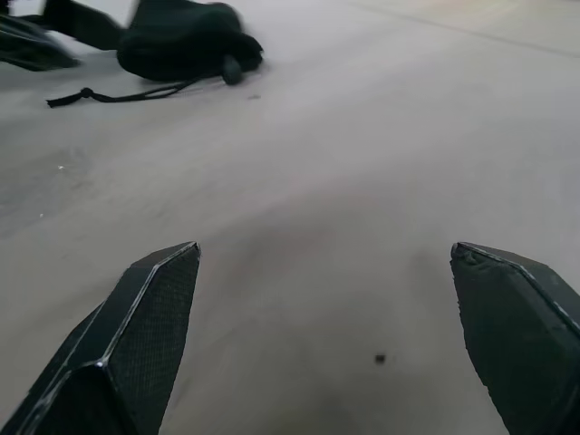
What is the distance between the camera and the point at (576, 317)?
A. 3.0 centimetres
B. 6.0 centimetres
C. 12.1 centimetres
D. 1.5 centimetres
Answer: B
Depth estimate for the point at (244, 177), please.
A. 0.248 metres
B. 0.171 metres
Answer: B
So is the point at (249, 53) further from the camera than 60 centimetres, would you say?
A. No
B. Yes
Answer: A
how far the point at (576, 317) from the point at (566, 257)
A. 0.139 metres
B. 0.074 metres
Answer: B
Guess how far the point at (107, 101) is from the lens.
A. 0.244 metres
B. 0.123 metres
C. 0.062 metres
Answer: A
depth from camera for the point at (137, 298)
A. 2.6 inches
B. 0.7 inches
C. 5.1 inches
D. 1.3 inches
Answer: A
